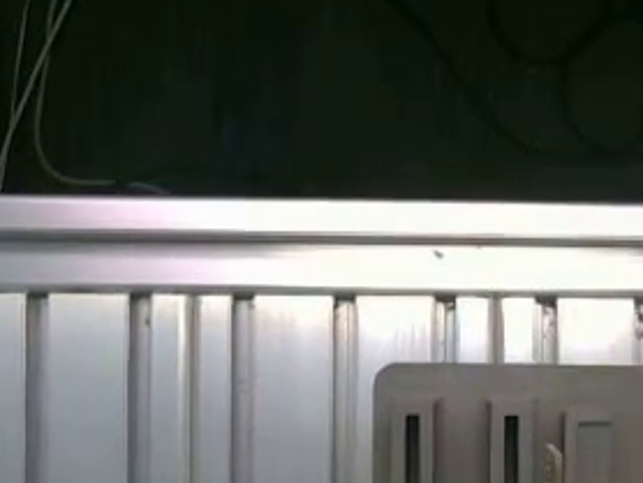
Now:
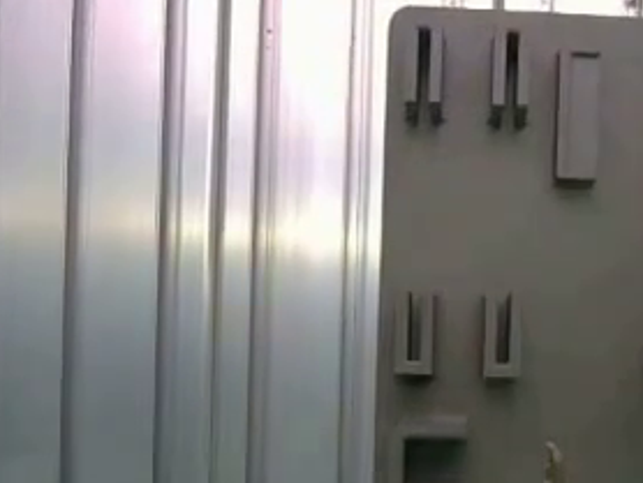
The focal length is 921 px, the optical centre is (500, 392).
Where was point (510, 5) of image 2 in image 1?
[508, 354]
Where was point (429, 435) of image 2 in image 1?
out of view
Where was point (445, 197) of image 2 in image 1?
out of view
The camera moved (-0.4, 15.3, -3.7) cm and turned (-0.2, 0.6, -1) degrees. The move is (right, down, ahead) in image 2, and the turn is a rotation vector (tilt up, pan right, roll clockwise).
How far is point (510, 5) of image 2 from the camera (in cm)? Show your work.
Match in image 1: (508, 354)
Lens distortion: small
With the camera's turn undone = (508, 354) rotated by (0.2, -0.6, 1) degrees = (499, 351)
Parallax in y = 351 - 5 = 346 px
Pixels from centre = 351 - 392 = -41 px
Depth = (focal length · move down - pixels from centre · move ahead) / parallax = (921 · 15.3 - (-41) · (-3.7)) / 346 = (14091.3 - 151.7) / 346 = 13939.6 / 346 = 40.3 cm
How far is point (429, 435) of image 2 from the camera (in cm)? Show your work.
Match in image 1: out of view, so can't triangulate
Depth ≈ 35.5 cm
